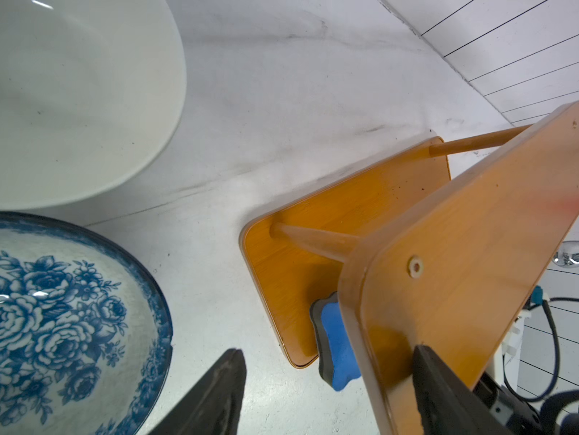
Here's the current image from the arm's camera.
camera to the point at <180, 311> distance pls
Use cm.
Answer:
18.7
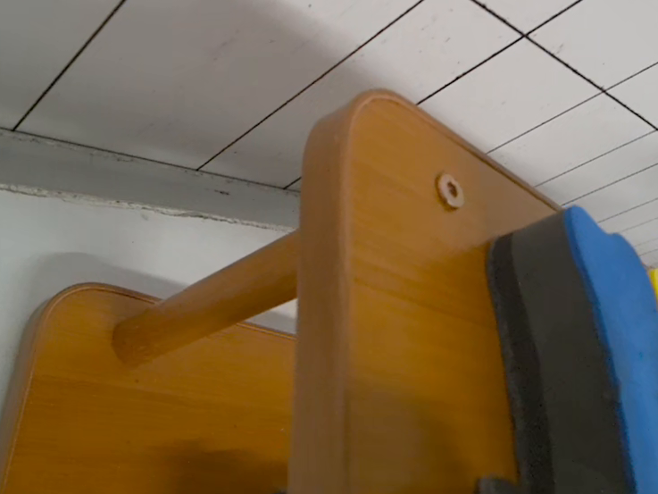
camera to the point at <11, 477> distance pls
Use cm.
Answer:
18.1
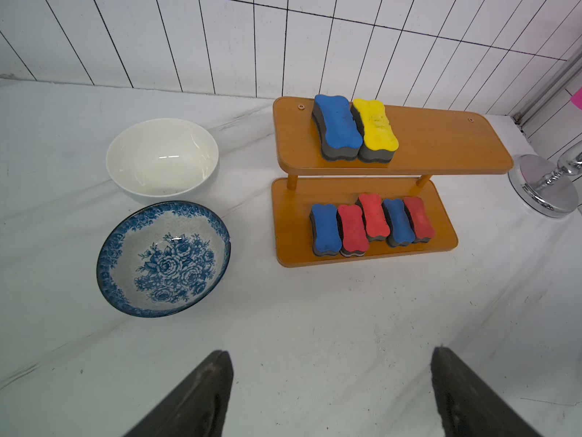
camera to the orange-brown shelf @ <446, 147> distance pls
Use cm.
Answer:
26.6
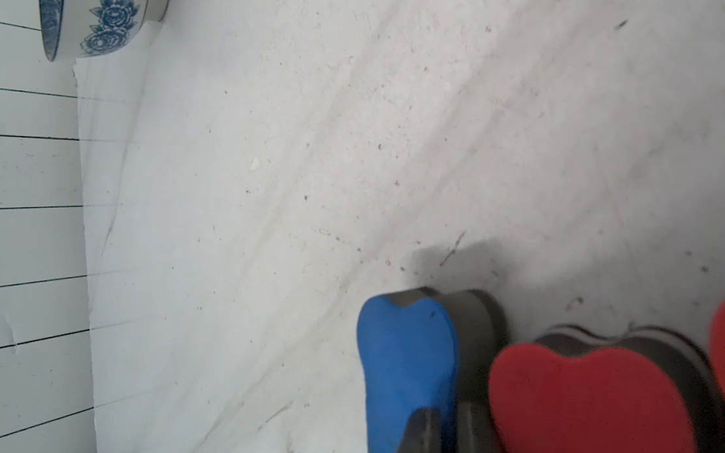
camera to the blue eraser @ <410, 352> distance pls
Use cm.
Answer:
9.8
